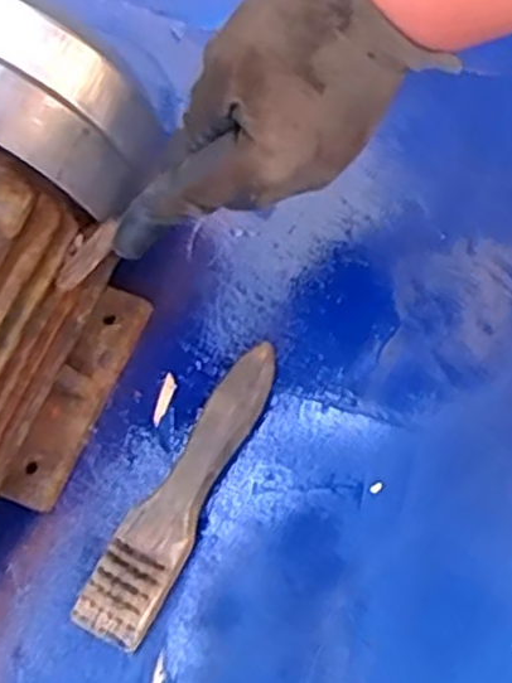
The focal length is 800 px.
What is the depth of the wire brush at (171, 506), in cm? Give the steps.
Edge pixels: (268, 342), (97, 638)
True span across the view ≈ 19.9 cm
Span in the image = √((268 - 97)² + (638 - 342)²) = 342 px
Distance from the camera = focal length · true span / span in the image = 800 · 19.9 / 342 = 46.5 cm
